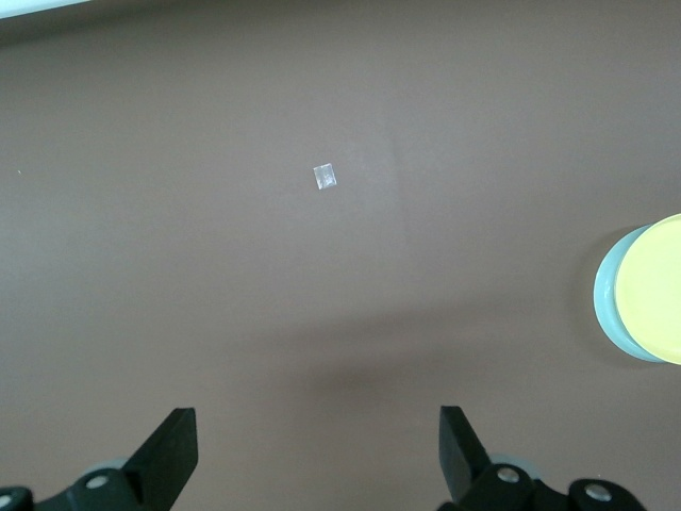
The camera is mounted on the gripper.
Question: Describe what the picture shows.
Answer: A plain grey-brown surface with a small whitish scrap on it, a round yellow and light blue object at the right edge, and two black gripper fingers at the bottom.

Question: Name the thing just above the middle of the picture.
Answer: a small whitish, see-through scrap

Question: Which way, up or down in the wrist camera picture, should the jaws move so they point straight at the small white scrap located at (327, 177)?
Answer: up

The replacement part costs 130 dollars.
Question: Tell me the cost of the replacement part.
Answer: 130 dollars

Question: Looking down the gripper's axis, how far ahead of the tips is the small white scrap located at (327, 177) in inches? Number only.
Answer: 15.3

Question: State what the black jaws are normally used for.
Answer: gripping and picking up objects

